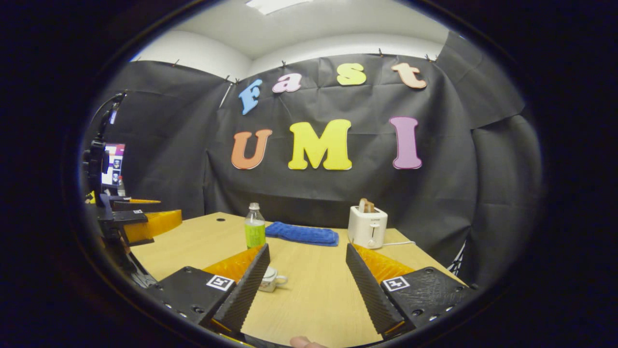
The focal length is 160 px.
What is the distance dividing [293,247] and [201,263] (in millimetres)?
367

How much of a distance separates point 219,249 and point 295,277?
315mm

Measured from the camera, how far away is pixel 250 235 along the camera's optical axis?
0.40 meters

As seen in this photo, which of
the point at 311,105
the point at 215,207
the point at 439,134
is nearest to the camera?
the point at 439,134

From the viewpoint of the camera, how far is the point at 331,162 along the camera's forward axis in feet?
2.63

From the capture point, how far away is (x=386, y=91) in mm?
712

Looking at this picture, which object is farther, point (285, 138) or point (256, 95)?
point (256, 95)

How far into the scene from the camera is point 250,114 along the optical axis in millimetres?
1053

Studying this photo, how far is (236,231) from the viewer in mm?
669

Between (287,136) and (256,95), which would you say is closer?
(287,136)

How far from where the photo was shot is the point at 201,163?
1045 mm

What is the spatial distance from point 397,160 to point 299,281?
0.69 meters

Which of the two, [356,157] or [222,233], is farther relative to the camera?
[356,157]

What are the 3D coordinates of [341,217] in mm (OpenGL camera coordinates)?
(164, -242, -778)

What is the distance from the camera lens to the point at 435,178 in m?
0.58

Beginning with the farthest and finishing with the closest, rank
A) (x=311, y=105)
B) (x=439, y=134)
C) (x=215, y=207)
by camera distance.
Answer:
(x=215, y=207) → (x=311, y=105) → (x=439, y=134)

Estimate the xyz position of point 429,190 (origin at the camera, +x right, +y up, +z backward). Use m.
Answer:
(0.590, -0.076, -0.595)

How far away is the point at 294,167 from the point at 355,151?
348mm

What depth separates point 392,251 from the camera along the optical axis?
47.1 cm

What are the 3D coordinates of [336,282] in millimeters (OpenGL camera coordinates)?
(70, -324, -321)

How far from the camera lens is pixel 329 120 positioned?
2.730 ft

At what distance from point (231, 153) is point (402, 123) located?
1140mm

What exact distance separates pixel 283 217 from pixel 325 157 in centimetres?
45.7
